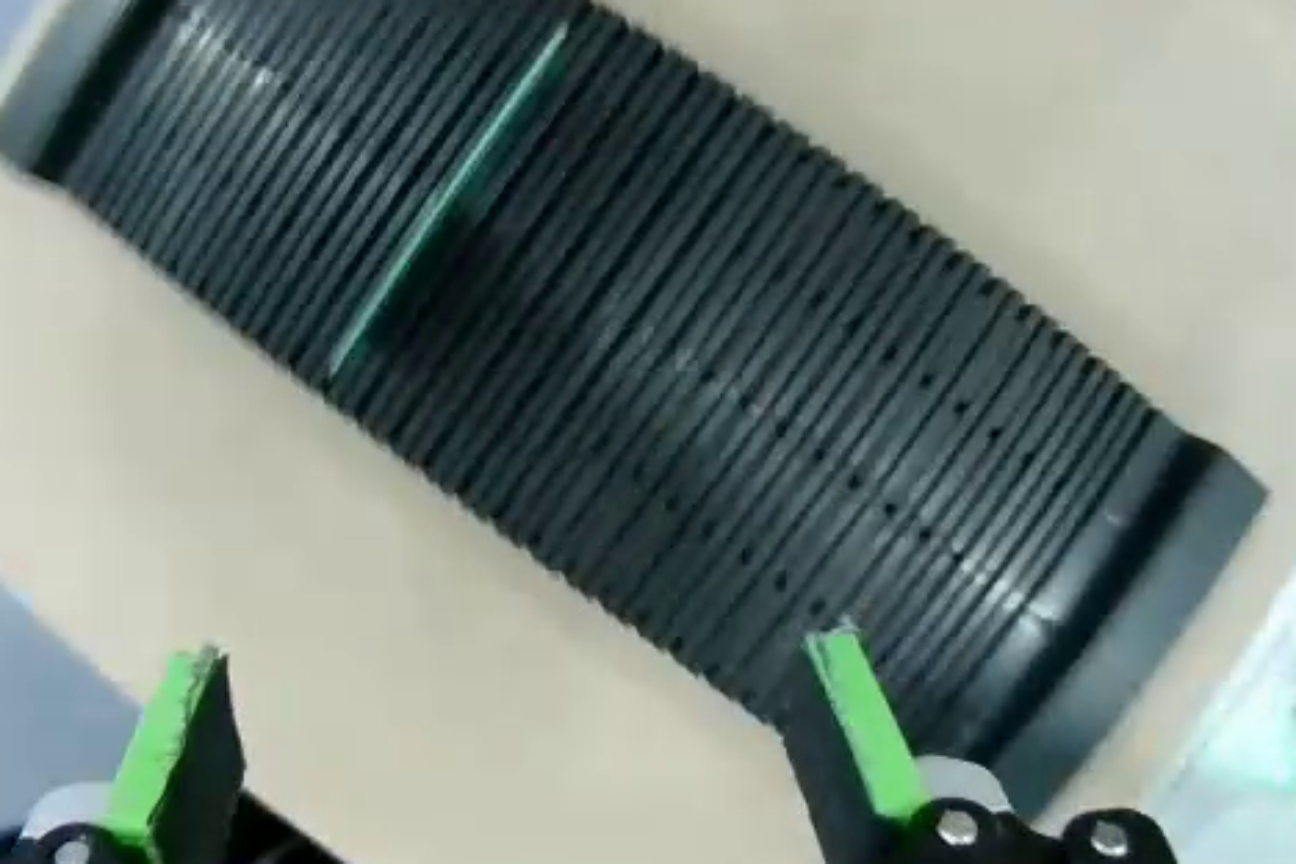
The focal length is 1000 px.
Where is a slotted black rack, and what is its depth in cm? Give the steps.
Position in the image: (690, 358)
Opposite edges: (480, 514), (768, 114)
Size in pixels = √((768 - 480)² + (514 - 114)²) = 493 px
True size ≈ 17.6 cm
Depth = focal length × true size / size in pixels = 1000 × 17.6 / 493 = 35.7 cm
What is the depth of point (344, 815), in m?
0.396
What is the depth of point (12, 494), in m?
0.412
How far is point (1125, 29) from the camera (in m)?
0.334
